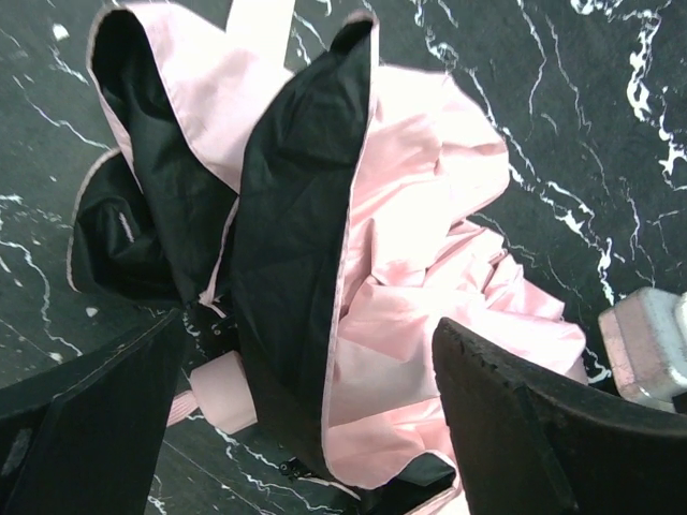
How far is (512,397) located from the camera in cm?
8.9

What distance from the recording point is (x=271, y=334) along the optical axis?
146 millimetres

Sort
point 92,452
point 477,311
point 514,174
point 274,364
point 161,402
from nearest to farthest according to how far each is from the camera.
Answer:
point 92,452
point 161,402
point 274,364
point 477,311
point 514,174

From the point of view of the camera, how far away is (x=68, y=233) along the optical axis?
205mm

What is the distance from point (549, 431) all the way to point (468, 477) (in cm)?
4.5

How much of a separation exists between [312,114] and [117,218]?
4.35 inches

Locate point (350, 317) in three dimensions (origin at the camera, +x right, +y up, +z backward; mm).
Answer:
(2, -21, -162)

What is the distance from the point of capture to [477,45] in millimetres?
265

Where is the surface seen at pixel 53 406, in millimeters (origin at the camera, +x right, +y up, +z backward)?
(-47, -24, -71)

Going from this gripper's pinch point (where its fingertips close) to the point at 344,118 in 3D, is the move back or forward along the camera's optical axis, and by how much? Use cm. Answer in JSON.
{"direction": "back", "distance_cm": 2.2}

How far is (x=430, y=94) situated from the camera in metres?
0.15

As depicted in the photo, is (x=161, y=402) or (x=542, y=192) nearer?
(x=161, y=402)

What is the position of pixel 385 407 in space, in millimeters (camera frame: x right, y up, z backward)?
(14, -52, -161)

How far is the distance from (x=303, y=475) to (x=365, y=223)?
6.48 inches

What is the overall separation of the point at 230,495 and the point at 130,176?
177 mm

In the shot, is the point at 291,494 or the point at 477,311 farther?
the point at 291,494

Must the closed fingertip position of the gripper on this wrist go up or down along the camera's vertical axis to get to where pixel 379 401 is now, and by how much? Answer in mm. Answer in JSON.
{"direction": "down", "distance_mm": 30}

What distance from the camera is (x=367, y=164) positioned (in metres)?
0.15

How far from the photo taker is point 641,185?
32.0cm

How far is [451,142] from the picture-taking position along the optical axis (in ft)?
0.59

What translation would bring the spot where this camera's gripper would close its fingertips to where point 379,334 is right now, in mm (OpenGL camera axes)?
(25, -7, -11)

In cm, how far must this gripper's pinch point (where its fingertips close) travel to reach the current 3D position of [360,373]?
2.8

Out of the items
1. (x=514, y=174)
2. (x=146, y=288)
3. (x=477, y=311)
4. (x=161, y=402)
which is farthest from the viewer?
(x=514, y=174)

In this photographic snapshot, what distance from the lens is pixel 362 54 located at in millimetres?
125

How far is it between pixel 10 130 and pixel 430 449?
219 mm

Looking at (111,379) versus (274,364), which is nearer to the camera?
(111,379)

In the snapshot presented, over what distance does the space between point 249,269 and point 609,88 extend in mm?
271
